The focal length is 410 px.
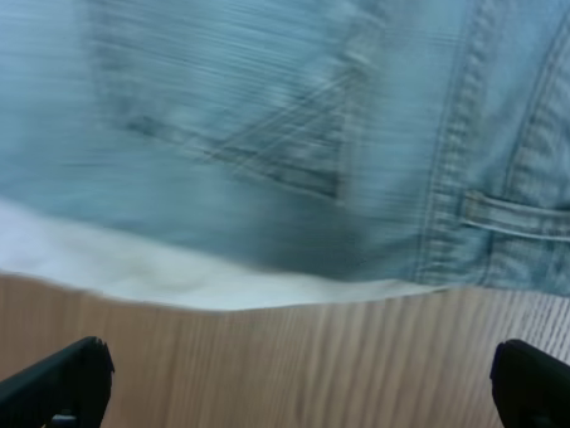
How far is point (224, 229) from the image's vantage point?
0.604 feet

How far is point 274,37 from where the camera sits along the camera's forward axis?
0.158 meters

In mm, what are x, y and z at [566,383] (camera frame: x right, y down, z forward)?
(49, 29, 69)

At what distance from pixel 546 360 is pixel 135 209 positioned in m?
0.170

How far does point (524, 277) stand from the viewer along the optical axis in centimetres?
14.9

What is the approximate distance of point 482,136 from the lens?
0.493 feet

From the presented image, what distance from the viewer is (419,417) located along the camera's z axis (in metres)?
0.256

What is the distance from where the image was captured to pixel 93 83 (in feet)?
0.582

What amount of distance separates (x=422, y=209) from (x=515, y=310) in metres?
0.125

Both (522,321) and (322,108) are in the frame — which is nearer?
(322,108)

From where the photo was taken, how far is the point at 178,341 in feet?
0.942

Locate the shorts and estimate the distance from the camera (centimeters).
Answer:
(278, 100), 16.3 centimeters

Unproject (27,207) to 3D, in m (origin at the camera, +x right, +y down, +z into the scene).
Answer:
(-0.130, -0.004, 0.210)

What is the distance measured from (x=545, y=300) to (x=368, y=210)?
0.143 m

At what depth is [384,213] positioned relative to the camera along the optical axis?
16.4cm

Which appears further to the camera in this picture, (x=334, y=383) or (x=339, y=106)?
(x=334, y=383)

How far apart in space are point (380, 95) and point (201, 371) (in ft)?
0.738

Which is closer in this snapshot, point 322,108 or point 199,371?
point 322,108
